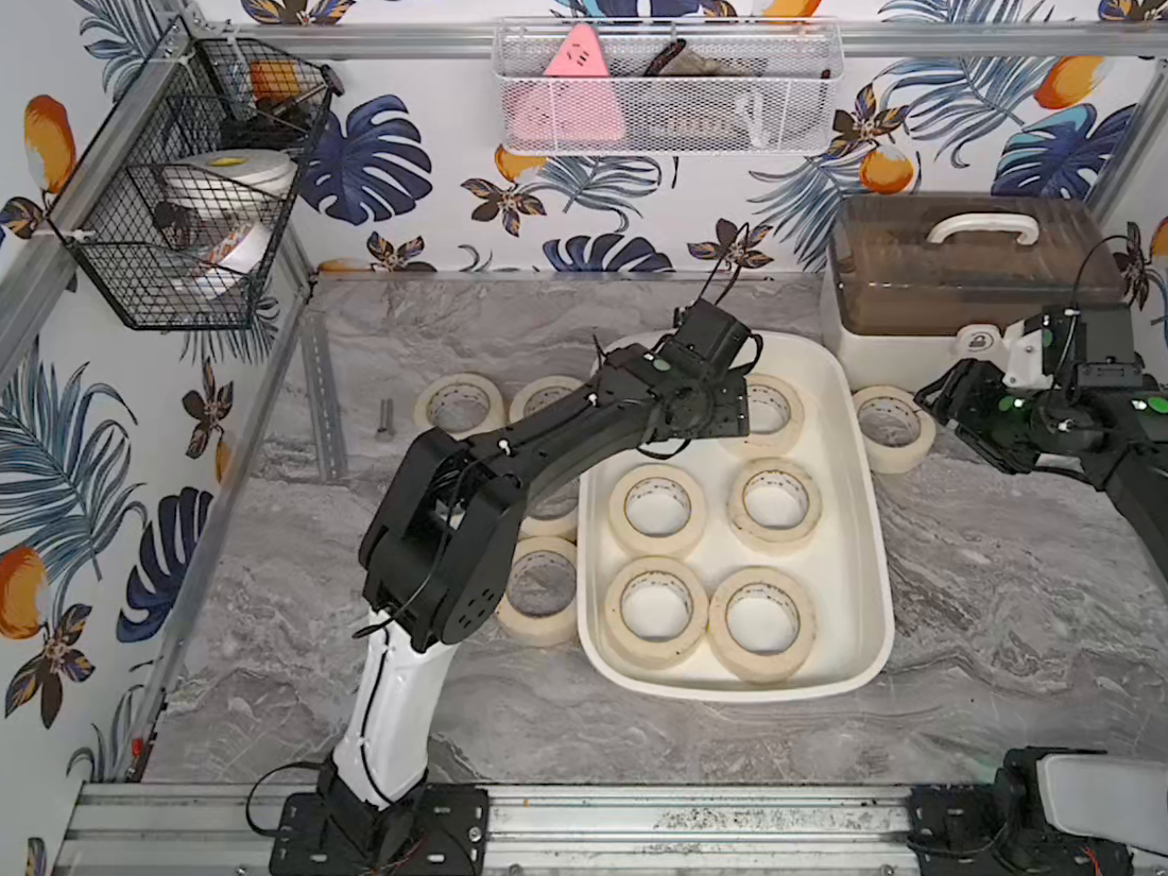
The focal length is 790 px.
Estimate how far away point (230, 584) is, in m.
0.92
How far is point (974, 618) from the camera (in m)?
0.90
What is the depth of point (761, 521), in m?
0.95
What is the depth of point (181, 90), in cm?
89.2
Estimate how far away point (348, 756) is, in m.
0.64
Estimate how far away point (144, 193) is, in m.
0.82
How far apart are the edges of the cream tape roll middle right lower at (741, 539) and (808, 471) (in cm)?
12.0
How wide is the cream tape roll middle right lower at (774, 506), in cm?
11.0
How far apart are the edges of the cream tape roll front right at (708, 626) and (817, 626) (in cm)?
11.8
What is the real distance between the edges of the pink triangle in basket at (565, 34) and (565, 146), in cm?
12.4
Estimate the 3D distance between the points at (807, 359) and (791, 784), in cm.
48.9
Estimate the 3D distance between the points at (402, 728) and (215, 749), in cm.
34.4
